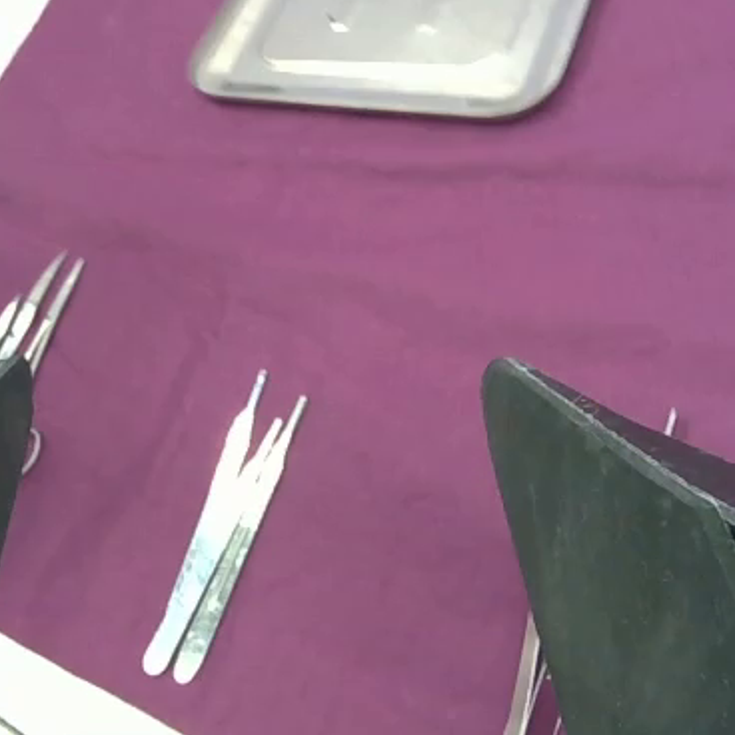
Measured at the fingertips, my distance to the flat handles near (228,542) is 22.9 cm.
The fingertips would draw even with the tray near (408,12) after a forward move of 35.9 cm.
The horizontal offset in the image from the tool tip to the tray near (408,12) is 9.0 cm to the right.
